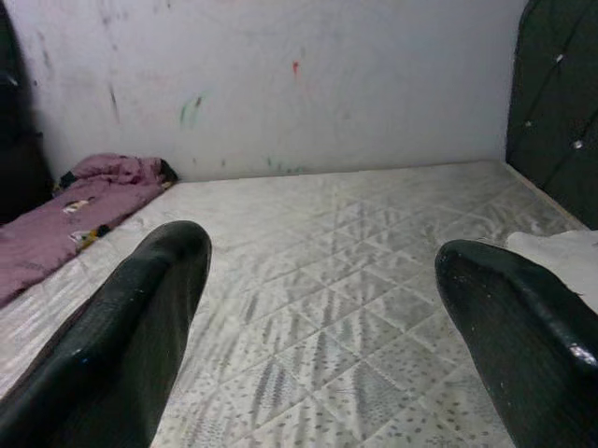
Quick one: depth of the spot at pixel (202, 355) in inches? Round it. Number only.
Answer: 25
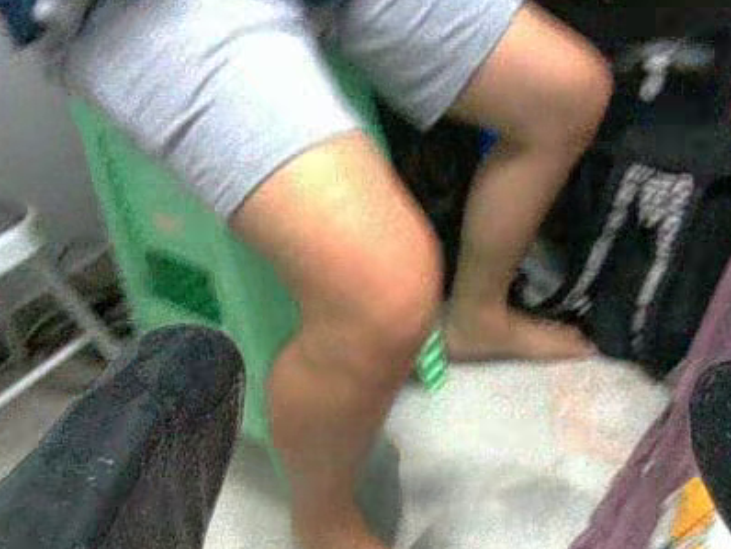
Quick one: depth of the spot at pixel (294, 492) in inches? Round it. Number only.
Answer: 30
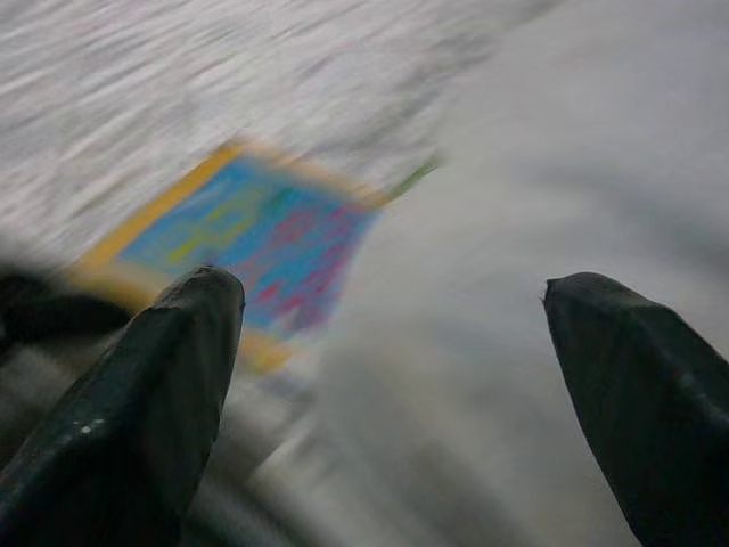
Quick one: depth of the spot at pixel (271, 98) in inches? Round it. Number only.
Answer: 17
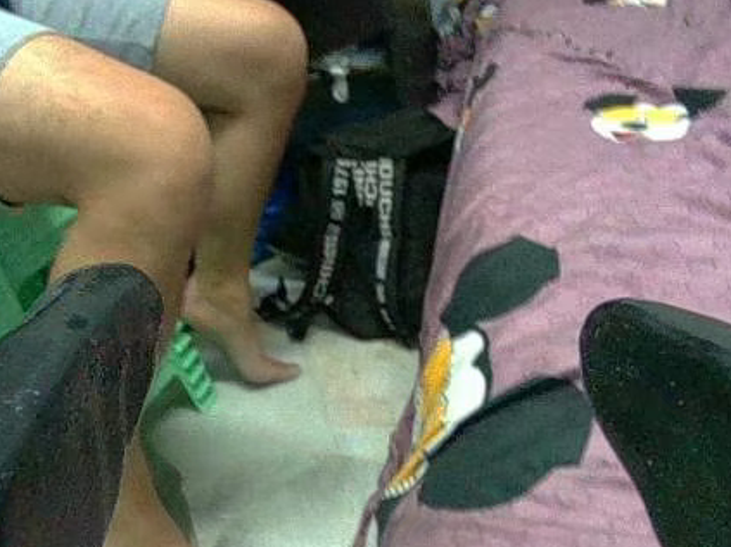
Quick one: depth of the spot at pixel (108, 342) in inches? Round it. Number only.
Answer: 3
